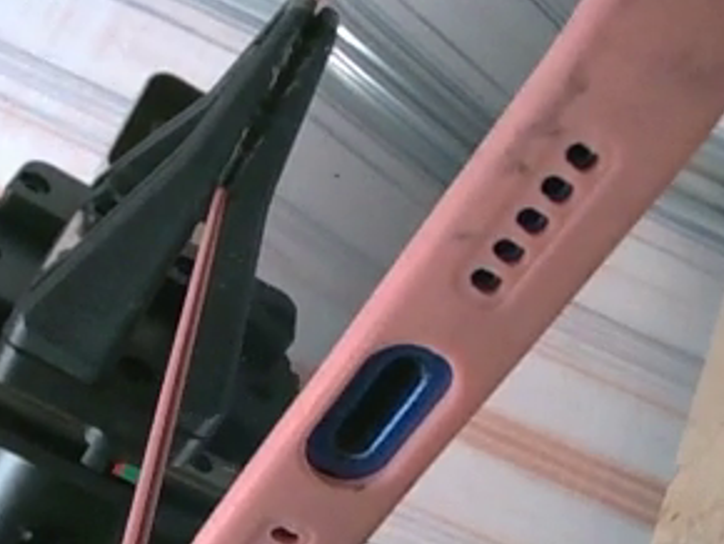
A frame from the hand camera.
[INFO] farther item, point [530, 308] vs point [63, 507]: point [63, 507]
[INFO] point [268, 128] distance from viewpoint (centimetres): 18.1
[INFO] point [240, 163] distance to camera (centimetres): 18.3
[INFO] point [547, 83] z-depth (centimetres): 5.7
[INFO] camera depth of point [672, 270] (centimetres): 77.2
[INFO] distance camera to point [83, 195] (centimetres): 23.2
